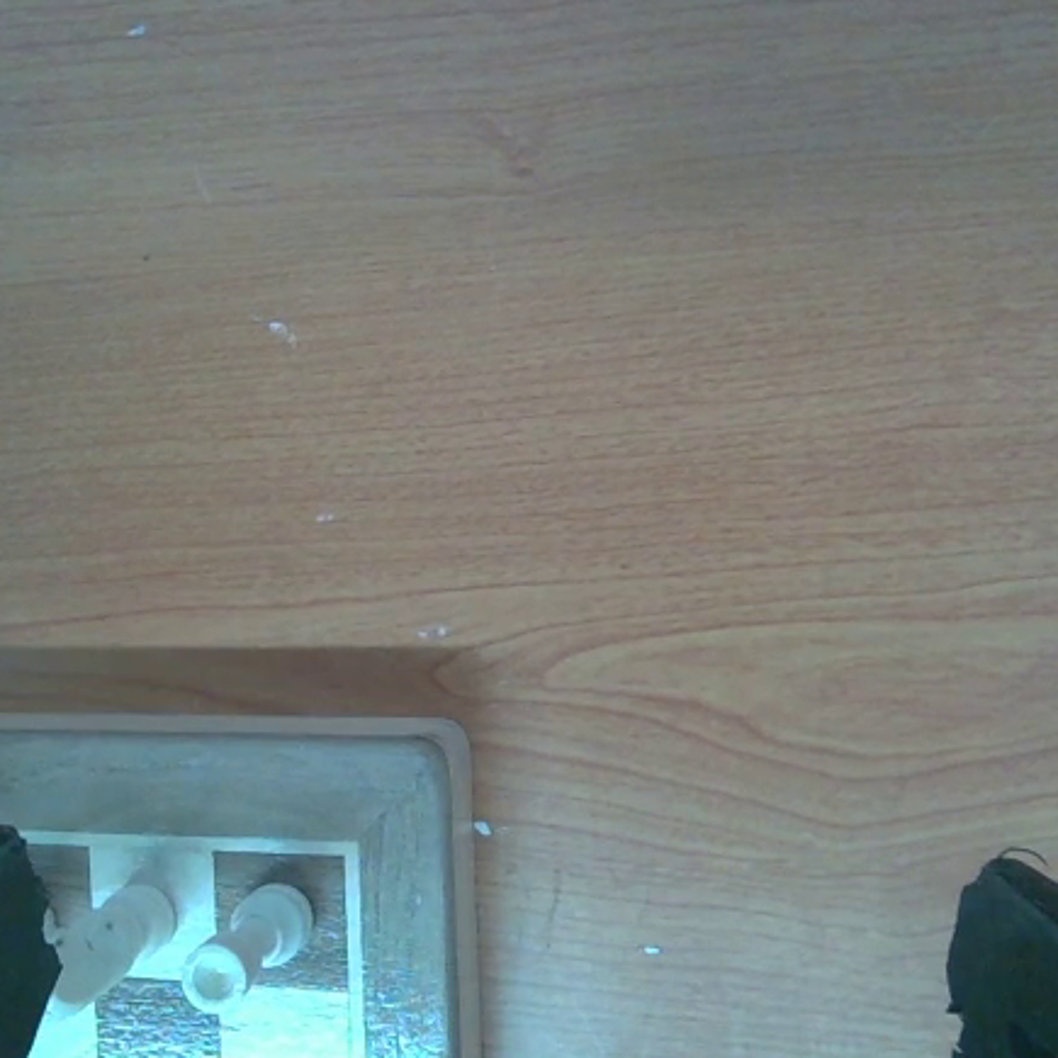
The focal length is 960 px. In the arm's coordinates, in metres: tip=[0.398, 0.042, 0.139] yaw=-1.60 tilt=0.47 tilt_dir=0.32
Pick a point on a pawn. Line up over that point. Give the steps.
Pawn: pixel (268, 930)
Where the gripper would land: (600, 703)
Error right in the image ~ -0.065 m
Error up in the image ~ -0.044 m
Image right, in the arm's axes = (cos(yaw), sin(yaw)) = (cos(-1.60), sin(-1.60)) = (-0.029, -1.000)
Image up, in the arm's axes = (-sin(yaw), cos(yaw)) = (1.000, -0.029)
Move = error right * image right + error up * image up = -0.065 * (-0.029, -1.000) + (-0.044) * (1.000, -0.029) = (-0.042, 0.066) m
Goal = tip + move = (0.398, 0.042) + (-0.042, 0.066) = (0.356, 0.108) m
Distance to move = sqrt((-0.042)**2 + 0.066**2) = 0.078 m
Lined up already (within 0.02 m)? 0.078 >= 0.02, so no
